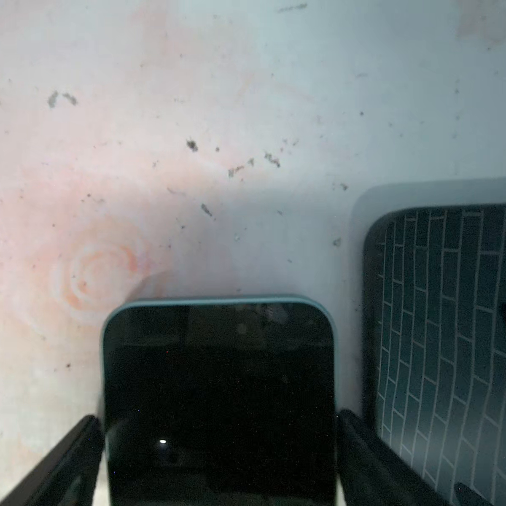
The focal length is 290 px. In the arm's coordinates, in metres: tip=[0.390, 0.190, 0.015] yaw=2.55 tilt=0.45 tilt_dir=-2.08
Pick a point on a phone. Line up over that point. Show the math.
Phone: pixel (219, 420)
Spot straight below the gripper: (210, 428)
Offset right in the picture ≈ 0.003 m
Offset up in the picture ≈ 0.006 m
Picture right, in the arm's axes = (cos(yaw), sin(yaw)) = (cos(2.55), sin(2.55)) = (-0.830, 0.558)
Picture up, in the arm's axes = (-sin(yaw), cos(yaw)) = (-0.558, -0.830)
Move = offset right × picture right + offset up × picture up = 0.003 × (-0.830, 0.558) + 0.006 × (-0.558, -0.830) = (-0.006, -0.003) m
New position = tip + move = (0.390, 0.190) + (-0.006, -0.003) = (0.384, 0.187) m
Distance to move = √((-0.006)² + (-0.003)²) = 0.007 m
Lined up before moving (within 0.02 m)? 0.007 < 0.02, so yes
